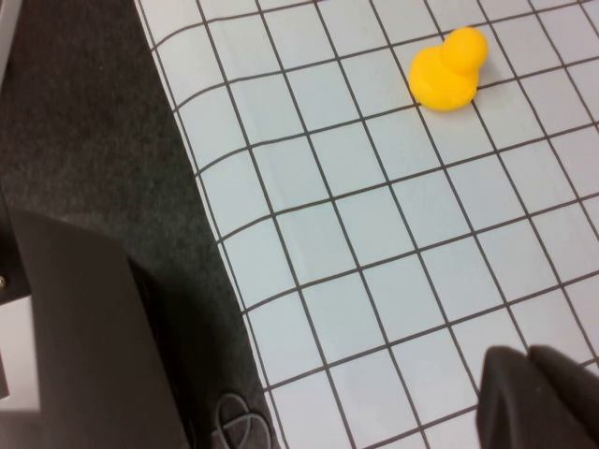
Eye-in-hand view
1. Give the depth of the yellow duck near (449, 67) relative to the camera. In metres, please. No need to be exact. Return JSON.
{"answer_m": 0.38}
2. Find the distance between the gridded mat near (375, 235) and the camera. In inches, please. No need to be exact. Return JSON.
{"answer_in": 14}
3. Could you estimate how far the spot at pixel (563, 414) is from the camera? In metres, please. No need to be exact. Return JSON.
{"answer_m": 0.09}
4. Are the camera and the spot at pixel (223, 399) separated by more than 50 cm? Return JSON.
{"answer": true}
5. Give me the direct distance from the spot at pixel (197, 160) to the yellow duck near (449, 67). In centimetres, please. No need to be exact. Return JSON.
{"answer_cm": 18}
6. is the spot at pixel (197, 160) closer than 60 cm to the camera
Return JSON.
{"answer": true}
